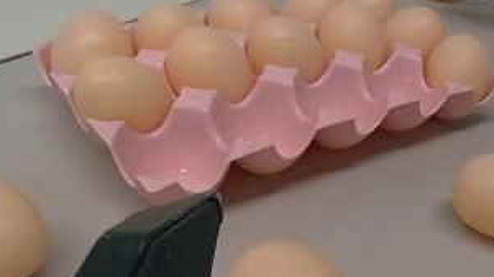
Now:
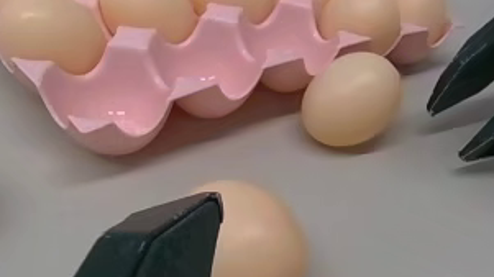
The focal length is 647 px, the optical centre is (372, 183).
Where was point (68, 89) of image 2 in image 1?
[136, 148]
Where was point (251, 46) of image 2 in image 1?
[305, 106]
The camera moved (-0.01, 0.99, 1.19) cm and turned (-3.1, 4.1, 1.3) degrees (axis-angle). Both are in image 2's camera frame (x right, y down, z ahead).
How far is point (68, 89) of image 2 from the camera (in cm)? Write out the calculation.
Same point in image 1: (136, 148)
Lens distortion: small
With the camera's turn undone = (136, 148) rotated by (3.1, -4.1, -1.3) degrees = (80, 117)
Parallax in y = 117 - 89 = 28 px
Pixels from centre = 117 - 183 = -66 px
Depth = (focal length * move down - pixels from centre * move ahead) / parallax = (647 * 0.99 - (-66) * 1.19) / 28 = (640.53 - (-78.54)) / 28 = 719.07 / 28 = 25.7 cm
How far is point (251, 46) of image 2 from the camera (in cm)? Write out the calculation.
Same point in image 1: (305, 106)
Lens distortion: small
With the camera's turn undone = (305, 106) rotated by (3.1, -4.1, -1.3) degrees = (255, 71)
Parallax in y = 71 - 46 = 25 px
Pixels from centre = 71 - 183 = -112 px
Depth = (focal length * move down - pixels from centre * move ahead) / parallax = (647 * 0.99 - (-112) * 1.19) / 25 = (640.53 - (-133.28)) / 25 = 773.81 / 25 = 31.0 cm
